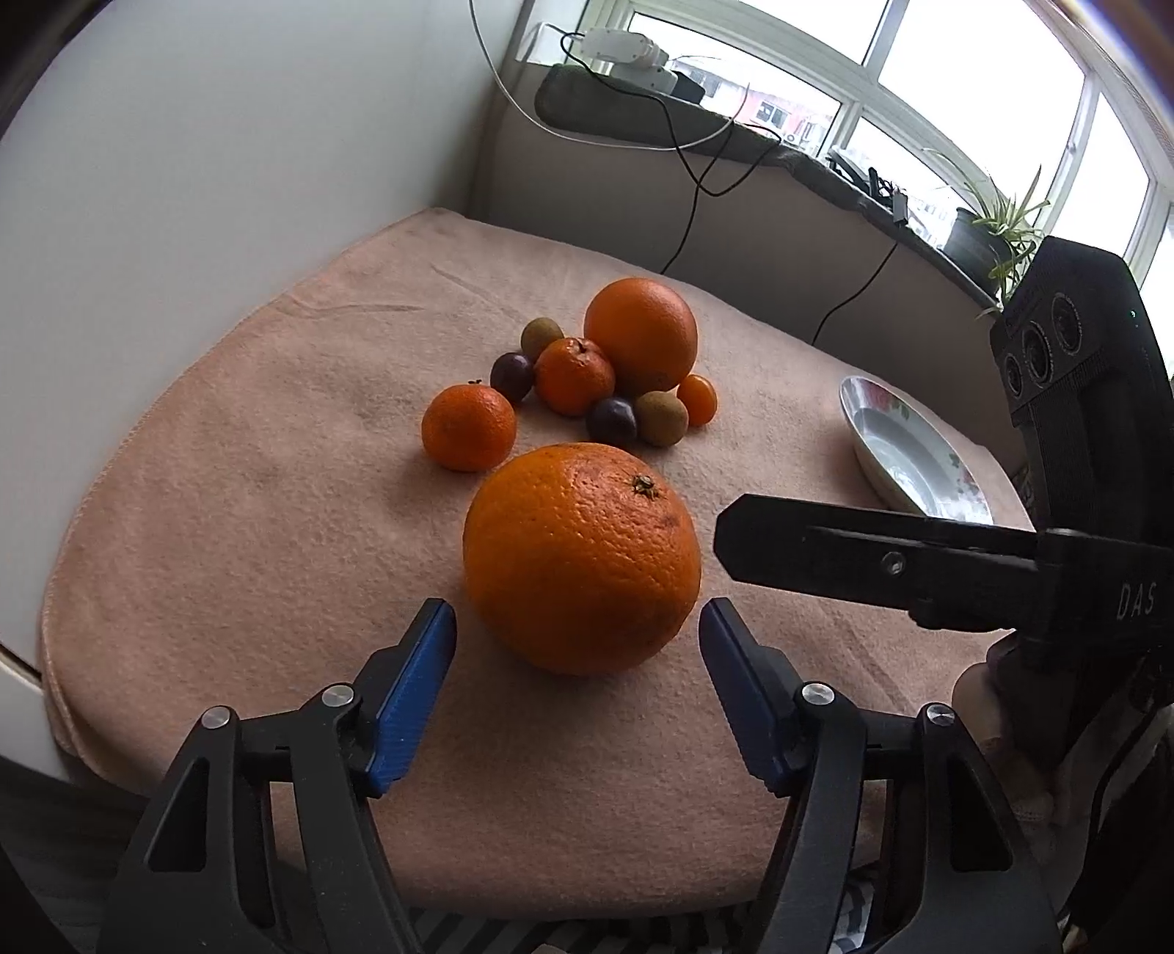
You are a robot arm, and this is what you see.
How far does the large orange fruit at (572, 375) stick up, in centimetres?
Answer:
about 2.7 centimeters
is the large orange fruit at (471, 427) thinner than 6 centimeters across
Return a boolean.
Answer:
true
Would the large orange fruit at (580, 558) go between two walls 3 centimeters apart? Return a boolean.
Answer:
false
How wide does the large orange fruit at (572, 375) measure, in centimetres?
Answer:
about 3.8 centimeters
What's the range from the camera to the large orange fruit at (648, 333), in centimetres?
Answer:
about 22.0 centimeters
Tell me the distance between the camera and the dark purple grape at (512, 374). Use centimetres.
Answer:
about 20.6 centimeters
